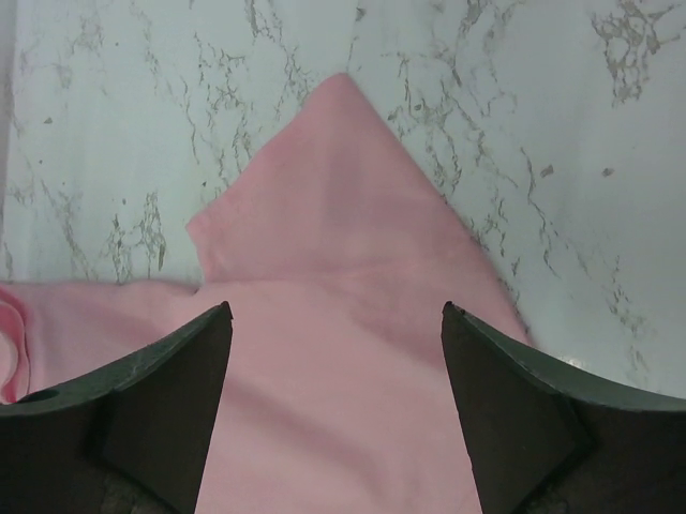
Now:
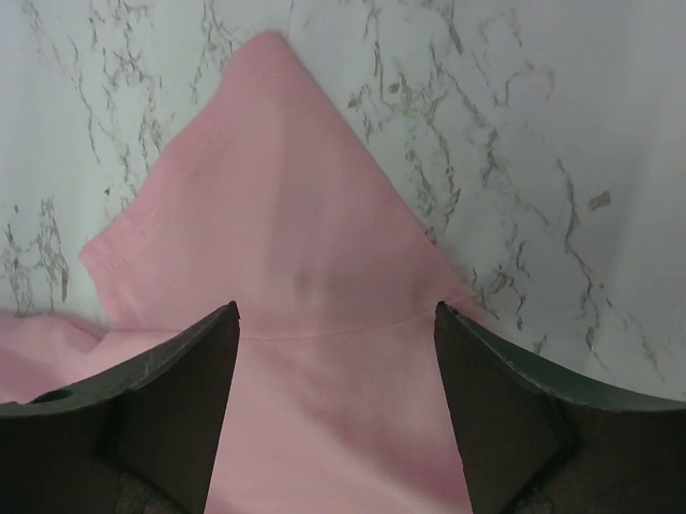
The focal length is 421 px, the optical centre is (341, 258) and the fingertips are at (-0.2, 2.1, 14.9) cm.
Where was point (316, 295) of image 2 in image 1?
[363, 245]
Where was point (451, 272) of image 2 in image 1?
[458, 222]
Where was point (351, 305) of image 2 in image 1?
[389, 250]
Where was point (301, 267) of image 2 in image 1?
[353, 226]
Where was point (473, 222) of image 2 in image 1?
[470, 188]
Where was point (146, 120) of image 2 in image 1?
[239, 132]
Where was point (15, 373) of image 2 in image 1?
[114, 328]
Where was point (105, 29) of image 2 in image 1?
[210, 72]
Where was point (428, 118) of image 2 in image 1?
[440, 125]
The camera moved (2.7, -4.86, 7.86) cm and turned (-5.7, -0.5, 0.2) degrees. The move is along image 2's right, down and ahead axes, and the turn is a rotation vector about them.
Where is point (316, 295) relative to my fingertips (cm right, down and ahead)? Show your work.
In image 1: (363, 245)
Lens distortion: small
With the camera's turn undone = (363, 245) rotated by (5.7, 0.5, -0.2) degrees = (367, 203)
Parallax in y = 203 - 295 = -92 px
Pixels from centre = 203 - 258 = -55 px
Depth = (focal length * move down - pixels from centre * move ahead) / parallax = (421 * (-4.86) - (-55) * 7.86) / (-92) = (-2046.06 - (-432.3)) / (-92) = -1613.76 / (-92) = 17.5 cm
Right of the camera = (x - centre x) * depth / focal length = (316 - 341) * 17.5 / 421 = -1.0 cm
Down from the camera = (y - centre y) * depth / focal length = (295 - 258) * 17.5 / 421 = 1.5 cm
Offset = (right, down, depth) - fingertips = (-1.0, 1.5, 17.5) - (-0.2, 2.1, 14.9) = (-0.8, -0.6, 2.6) cm
Between the fingers? no
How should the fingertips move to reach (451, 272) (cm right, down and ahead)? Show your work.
In image 1: (458, 222)
Lens distortion: small
With the camera's turn undone = (458, 222) rotated by (5.7, 0.5, -0.2) degrees = (463, 179)
Parallax in y = 179 - 272 = -93 px
Pixels from centre = 179 - 258 = -79 px
Depth = (focal length * move down - pixels from centre * move ahead) / parallax = (421 * (-4.86) - (-79) * 7.86) / (-93) = (-2046.06 - (-620.94)) / (-93) = -1425.12 / (-93) = 15.3 cm
Right of the camera = (x - centre x) * depth / focal length = (451 - 341) * 15.3 / 421 = 4.0 cm
Down from the camera = (y - centre y) * depth / focal length = (272 - 258) * 15.3 / 421 = 0.5 cm
Offset = (right, down, depth) - fingertips = (4.0, 0.5, 15.3) - (-0.2, 2.1, 14.9) = (4.2, -1.6, 0.4) cm
Between the fingers? maybe
